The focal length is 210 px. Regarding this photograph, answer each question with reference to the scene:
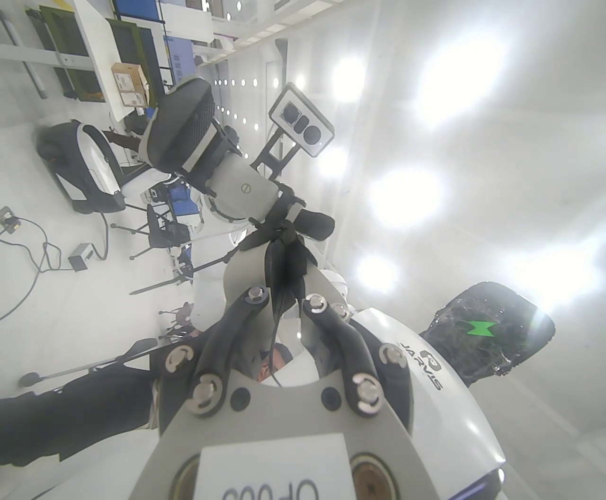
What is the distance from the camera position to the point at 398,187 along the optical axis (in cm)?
333.5

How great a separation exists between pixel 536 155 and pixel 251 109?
6490mm

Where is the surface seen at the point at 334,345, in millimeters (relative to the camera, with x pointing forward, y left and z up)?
(77, -16, -36)

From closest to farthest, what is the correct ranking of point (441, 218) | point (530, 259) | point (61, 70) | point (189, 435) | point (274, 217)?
point (189, 435) < point (274, 217) < point (61, 70) < point (530, 259) < point (441, 218)

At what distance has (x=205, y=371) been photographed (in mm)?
66

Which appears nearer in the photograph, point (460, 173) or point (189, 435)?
point (189, 435)

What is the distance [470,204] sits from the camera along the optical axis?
252.1 centimetres

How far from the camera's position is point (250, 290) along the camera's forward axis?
0.315 ft

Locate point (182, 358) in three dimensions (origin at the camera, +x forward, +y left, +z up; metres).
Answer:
(0.073, 0.038, -0.038)

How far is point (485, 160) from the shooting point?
91.31 inches

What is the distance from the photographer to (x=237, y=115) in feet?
21.478

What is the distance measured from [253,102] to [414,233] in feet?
19.030

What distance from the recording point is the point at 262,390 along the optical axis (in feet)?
0.209

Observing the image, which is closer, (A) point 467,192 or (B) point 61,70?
(B) point 61,70

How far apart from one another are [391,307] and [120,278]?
4117mm

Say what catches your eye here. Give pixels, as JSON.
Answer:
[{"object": "black zip tie", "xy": [275, 327]}]

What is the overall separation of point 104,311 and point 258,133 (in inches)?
241.21

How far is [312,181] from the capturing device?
5235 mm
